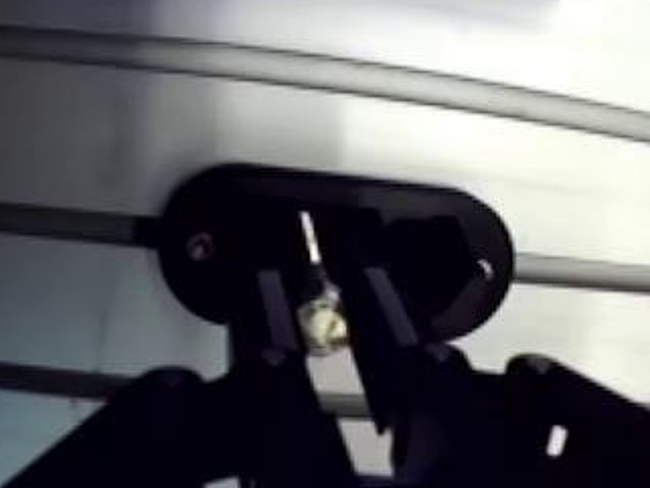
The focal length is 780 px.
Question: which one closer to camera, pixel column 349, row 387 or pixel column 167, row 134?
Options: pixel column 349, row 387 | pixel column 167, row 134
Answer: pixel column 167, row 134

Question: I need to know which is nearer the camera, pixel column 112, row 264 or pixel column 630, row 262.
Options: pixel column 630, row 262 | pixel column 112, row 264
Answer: pixel column 112, row 264

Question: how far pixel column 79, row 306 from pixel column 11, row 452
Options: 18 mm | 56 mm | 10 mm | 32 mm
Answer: 56 mm

